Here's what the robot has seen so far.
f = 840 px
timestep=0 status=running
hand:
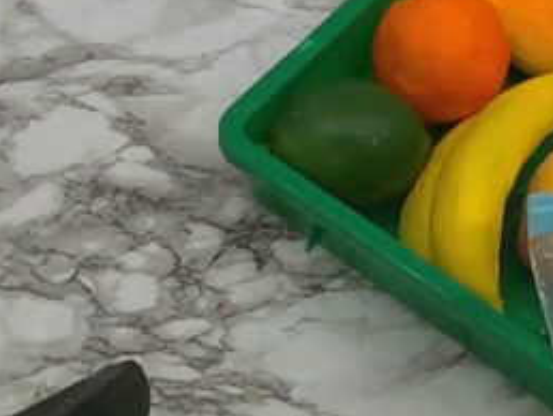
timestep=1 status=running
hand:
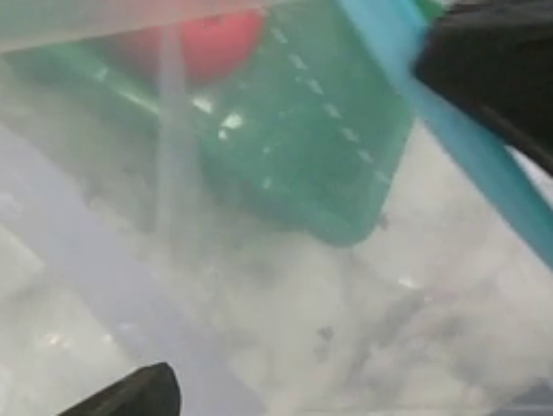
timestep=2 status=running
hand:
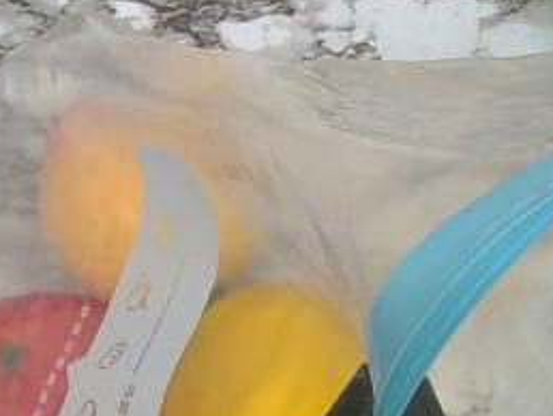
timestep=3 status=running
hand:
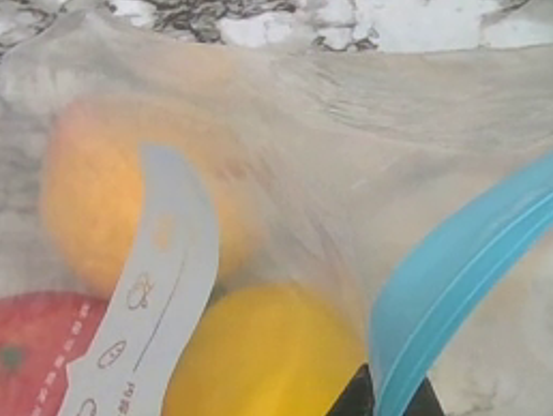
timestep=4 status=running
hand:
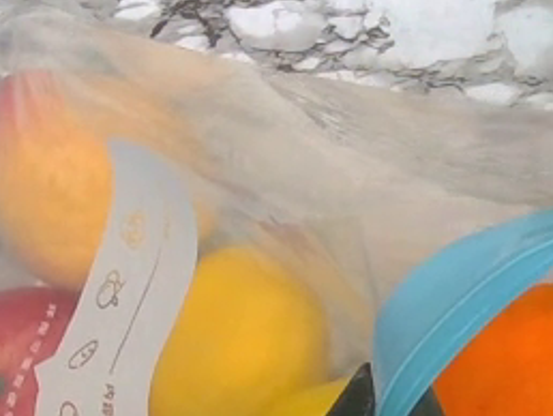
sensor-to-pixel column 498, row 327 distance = 20.6 cm
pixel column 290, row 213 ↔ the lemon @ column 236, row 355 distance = 8.5 cm
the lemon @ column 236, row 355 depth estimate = 27.4 cm
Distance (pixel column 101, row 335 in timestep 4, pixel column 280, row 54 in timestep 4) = 14.7 cm
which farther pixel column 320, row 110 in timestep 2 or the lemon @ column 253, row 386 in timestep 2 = pixel column 320, row 110 in timestep 2
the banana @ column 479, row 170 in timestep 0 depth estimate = 39.0 cm
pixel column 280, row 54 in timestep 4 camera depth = 36.2 cm
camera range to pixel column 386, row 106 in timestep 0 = 42.1 cm
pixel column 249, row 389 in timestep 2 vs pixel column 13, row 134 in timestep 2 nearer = pixel column 249, row 389 in timestep 2
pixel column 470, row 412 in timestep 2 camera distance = 34.1 cm
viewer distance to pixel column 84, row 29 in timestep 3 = 37.2 cm
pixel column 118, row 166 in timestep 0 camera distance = 47.3 cm
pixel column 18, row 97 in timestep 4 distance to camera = 33.1 cm
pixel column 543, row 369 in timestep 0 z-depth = 35.5 cm
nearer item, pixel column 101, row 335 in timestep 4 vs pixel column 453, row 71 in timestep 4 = pixel column 101, row 335 in timestep 4
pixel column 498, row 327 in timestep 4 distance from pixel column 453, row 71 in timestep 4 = 17.9 cm
